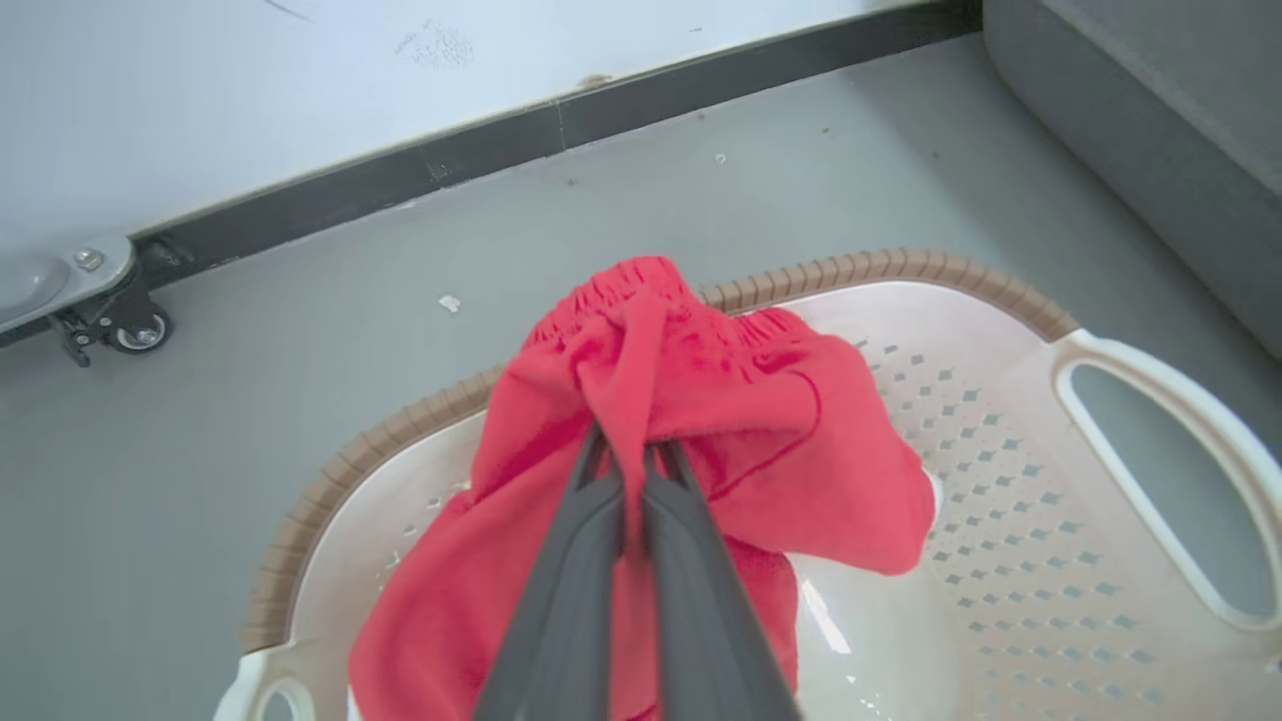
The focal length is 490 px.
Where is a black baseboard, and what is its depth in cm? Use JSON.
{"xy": [304, 206], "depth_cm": 37.9}
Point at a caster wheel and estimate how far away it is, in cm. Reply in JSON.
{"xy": [131, 343], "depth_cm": 33.9}
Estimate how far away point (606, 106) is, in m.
0.42
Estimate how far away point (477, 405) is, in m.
0.18
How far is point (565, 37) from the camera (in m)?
0.35
